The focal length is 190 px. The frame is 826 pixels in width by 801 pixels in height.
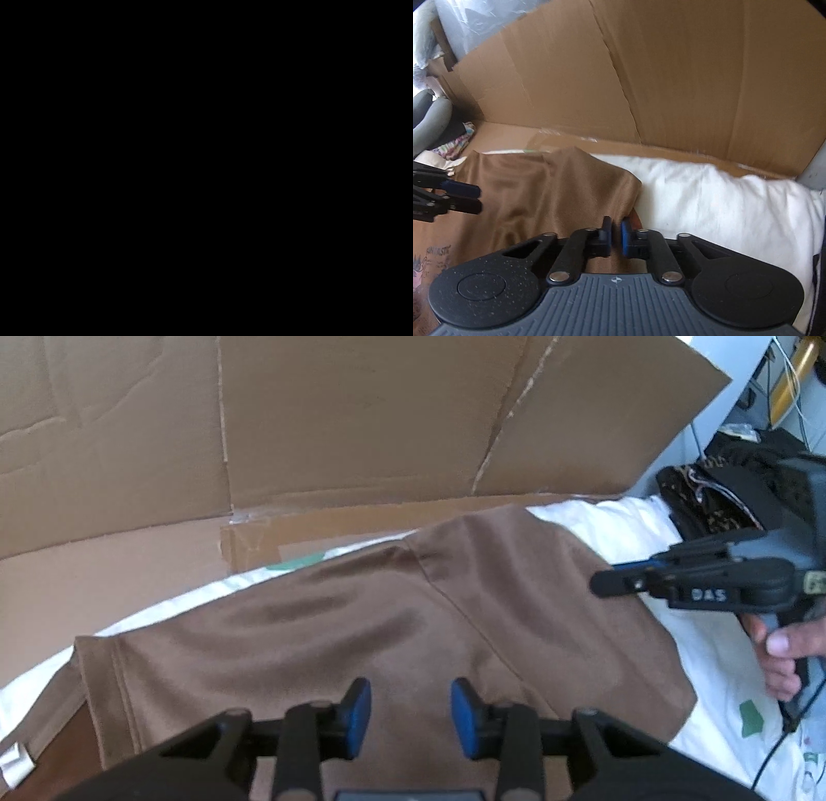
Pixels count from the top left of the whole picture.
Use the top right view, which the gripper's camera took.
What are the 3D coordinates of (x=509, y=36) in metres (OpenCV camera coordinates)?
(-0.162, -0.205, 0.203)

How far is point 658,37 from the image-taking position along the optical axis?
125mm

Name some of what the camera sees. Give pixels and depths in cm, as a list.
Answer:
- striped cloth (457, 144): 39.1 cm

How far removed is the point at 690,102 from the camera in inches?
6.50

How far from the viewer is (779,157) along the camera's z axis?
5.94 inches

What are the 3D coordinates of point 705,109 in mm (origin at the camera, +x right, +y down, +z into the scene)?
(84, -60, 164)

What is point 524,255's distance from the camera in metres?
0.070

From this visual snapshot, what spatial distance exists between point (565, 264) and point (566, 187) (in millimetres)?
113

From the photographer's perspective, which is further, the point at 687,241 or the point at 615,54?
the point at 615,54

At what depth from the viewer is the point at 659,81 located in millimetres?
164

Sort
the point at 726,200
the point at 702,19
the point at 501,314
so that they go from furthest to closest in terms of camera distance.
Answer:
the point at 726,200 > the point at 702,19 > the point at 501,314

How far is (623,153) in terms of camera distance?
0.252 meters

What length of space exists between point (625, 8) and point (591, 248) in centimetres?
16.7

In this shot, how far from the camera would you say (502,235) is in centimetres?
16.3

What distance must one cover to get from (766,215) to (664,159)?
0.123m

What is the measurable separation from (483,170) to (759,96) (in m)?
0.366

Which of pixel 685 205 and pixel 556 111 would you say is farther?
pixel 556 111

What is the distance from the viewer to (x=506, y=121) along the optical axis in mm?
398
